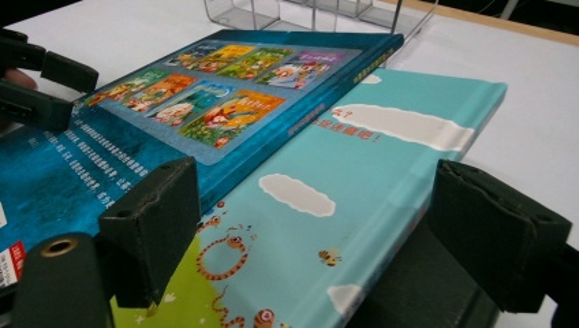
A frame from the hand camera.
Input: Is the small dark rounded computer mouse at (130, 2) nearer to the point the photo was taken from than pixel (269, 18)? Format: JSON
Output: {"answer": null}
